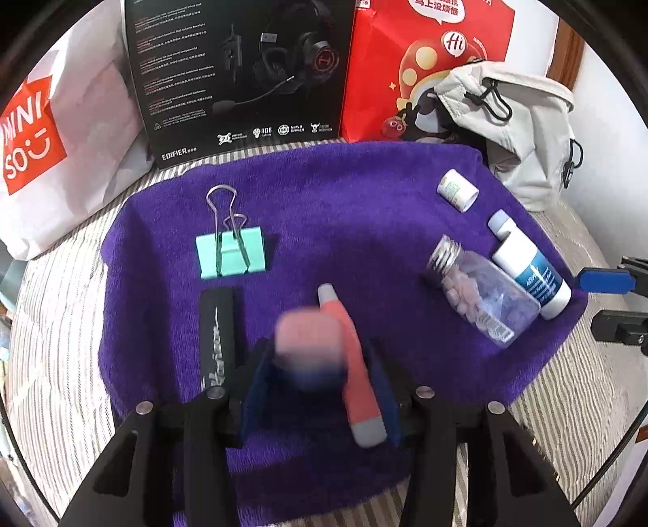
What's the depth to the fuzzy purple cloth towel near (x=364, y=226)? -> 17.6cm.
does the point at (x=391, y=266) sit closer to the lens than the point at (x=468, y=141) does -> Yes.
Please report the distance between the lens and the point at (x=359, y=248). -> 16.6cm.
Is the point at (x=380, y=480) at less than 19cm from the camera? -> Yes.
